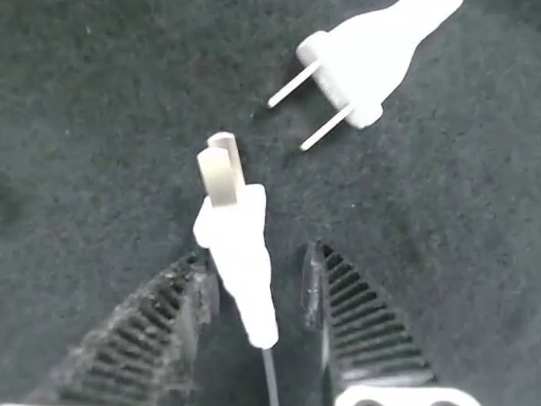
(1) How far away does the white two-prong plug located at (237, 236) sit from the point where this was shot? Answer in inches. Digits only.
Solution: 4.2
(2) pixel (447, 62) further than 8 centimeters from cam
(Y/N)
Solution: Y
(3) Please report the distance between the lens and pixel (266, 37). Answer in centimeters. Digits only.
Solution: 11.0
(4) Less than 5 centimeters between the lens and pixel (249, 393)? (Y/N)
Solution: N
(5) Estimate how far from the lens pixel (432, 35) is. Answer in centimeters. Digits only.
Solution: 11.9
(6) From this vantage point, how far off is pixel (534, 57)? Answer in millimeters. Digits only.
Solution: 127
